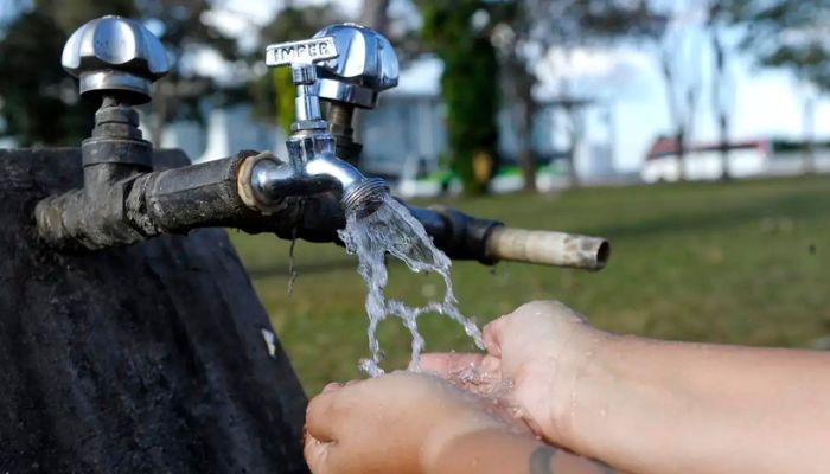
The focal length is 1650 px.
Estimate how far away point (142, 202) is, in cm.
94.9
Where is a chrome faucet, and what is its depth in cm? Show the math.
Location: (310, 140)
Endpoints: (302, 40), (312, 192)
Apparent size = √((312 − 302)² + (192 − 40)²) = 152 px
Real size ≈ 8.1 cm
Distance from the camera = focal length × real size / apparent size = 1650 × 8.1 / 152 = 87.9 cm
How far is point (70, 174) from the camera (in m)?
1.06
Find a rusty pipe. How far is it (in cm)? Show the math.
Location: (548, 248)
Endpoints: (486, 242), (610, 255)
Apparent size = √((610 − 486)² + (255 − 242)²) = 125 px
Real size ≈ 8.2 cm
Distance from the camera = focal length × real size / apparent size = 1650 × 8.2 / 125 = 108.2 cm
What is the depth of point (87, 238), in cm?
98.4
